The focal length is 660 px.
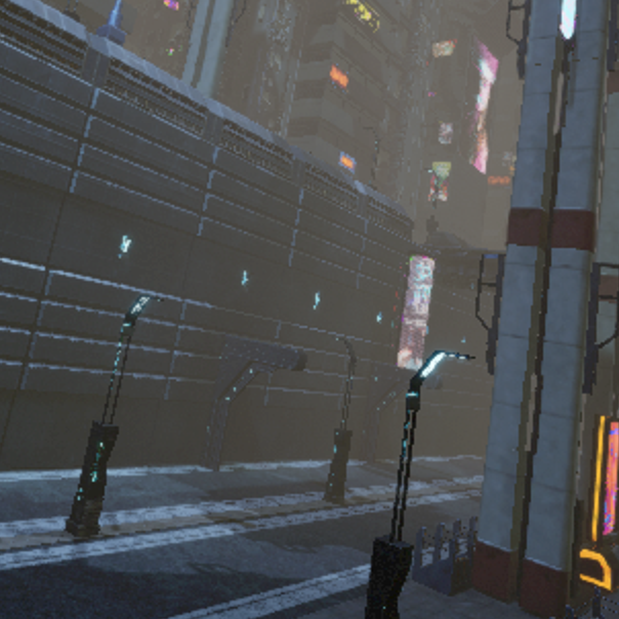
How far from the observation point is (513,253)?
19.8 metres

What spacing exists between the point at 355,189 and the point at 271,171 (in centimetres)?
695

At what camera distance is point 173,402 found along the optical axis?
24874 mm

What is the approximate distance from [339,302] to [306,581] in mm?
17873

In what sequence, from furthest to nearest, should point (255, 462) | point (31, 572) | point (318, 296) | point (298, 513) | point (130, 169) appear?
1. point (318, 296)
2. point (255, 462)
3. point (298, 513)
4. point (130, 169)
5. point (31, 572)

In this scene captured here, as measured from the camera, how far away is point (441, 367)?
4379 centimetres

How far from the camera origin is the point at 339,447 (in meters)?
25.3

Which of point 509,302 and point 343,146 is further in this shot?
point 343,146

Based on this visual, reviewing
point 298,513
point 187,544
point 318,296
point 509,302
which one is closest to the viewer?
point 187,544

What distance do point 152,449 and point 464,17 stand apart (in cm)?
6450

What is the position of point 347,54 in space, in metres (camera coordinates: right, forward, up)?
(2.99, 48.85, 19.81)

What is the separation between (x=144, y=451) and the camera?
2403cm

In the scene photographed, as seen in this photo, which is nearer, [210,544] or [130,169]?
[210,544]

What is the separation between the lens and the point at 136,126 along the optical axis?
832 inches

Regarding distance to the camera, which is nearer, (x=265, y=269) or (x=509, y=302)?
(x=509, y=302)

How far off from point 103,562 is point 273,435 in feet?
51.4

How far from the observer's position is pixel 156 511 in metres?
19.4

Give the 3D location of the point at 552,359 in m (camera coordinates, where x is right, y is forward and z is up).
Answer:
(6.25, 18.97, -1.08)

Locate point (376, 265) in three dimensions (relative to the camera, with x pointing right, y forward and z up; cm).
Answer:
(338, 3577, 257)

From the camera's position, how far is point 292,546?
19374 millimetres

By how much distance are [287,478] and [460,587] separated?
9.85m

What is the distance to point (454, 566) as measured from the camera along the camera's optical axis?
735 inches

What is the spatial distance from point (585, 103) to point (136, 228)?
1447 centimetres
